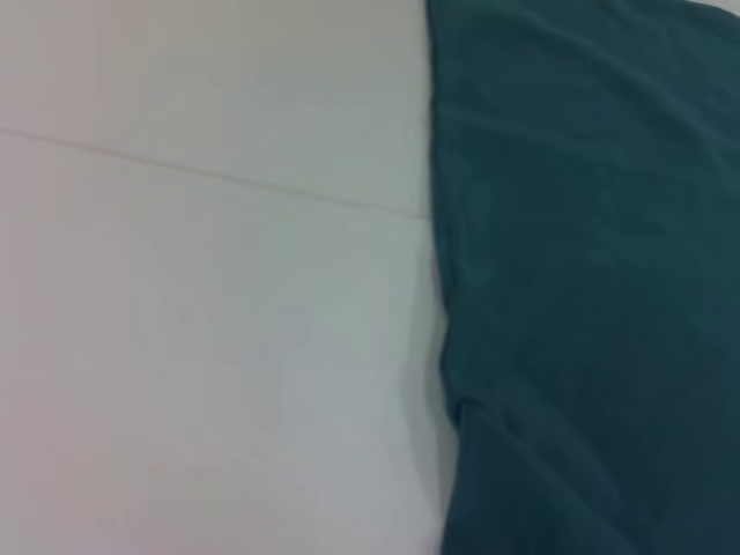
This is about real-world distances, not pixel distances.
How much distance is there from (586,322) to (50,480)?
0.20 m

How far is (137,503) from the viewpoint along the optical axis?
0.622 feet

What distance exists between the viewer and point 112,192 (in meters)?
0.26

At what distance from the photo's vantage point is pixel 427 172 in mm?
320

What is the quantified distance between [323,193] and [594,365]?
0.13 m

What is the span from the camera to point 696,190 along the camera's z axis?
0.37 meters

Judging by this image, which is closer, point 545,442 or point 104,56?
point 545,442

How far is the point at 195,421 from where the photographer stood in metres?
0.21

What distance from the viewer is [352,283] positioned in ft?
0.86

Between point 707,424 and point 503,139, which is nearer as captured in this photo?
point 707,424

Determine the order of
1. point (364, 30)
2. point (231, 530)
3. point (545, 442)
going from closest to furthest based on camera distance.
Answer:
point (231, 530) < point (545, 442) < point (364, 30)

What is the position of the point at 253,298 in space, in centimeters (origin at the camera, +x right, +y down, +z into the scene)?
(-3.8, 0.6, 24.5)

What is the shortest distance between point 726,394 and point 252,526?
0.621 ft

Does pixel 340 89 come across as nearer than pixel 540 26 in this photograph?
Yes

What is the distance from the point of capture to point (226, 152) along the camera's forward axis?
293mm

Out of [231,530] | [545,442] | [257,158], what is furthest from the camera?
[257,158]

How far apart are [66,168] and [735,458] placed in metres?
0.26

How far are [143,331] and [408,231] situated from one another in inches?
4.57

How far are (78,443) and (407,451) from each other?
0.317 feet

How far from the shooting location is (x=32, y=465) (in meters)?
0.19

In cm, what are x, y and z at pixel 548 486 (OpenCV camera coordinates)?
(5.8, 6.3, 21.9)

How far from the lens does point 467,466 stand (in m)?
0.22

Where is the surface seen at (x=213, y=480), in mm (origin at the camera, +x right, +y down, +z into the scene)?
(-42, 56, 199)
